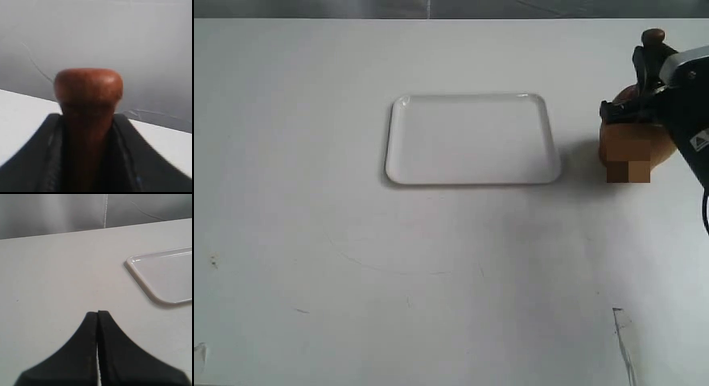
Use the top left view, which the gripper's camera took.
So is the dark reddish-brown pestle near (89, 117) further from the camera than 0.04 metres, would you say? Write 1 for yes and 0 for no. 1
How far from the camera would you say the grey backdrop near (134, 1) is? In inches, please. 21.0 inches or so.
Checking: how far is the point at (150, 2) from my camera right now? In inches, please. Close to 21.0 inches.
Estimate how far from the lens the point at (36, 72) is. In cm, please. Roughly 60.4 centimetres.
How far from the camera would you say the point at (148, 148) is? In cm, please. Approximately 9.0 centimetres.
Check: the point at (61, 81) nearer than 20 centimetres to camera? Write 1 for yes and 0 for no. 1
